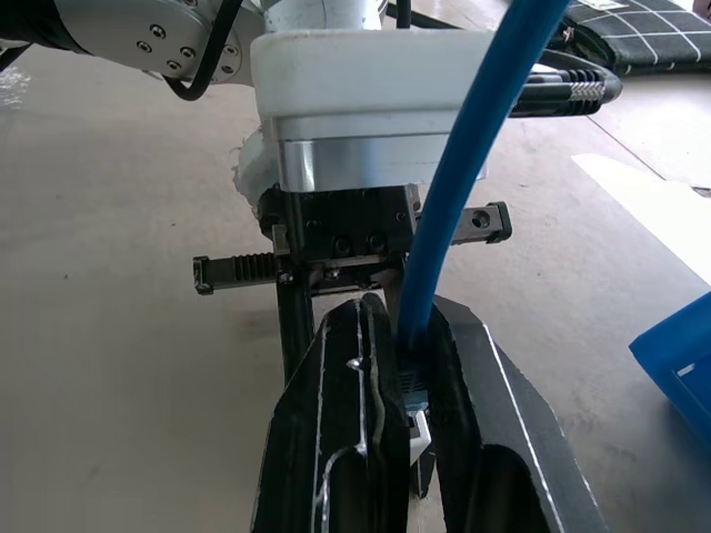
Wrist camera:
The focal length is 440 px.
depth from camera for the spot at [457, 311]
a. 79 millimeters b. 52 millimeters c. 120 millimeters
a.
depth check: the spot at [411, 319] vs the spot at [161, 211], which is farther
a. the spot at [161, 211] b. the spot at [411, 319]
a.
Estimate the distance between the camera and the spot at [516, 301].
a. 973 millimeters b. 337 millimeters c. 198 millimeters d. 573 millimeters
c.
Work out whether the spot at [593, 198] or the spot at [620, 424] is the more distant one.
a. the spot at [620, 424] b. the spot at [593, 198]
b.
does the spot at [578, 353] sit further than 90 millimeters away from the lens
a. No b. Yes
b.
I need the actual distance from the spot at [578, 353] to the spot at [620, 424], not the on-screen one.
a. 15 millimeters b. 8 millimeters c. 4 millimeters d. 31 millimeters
d.
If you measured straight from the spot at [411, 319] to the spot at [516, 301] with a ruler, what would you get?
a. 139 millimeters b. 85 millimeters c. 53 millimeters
a.
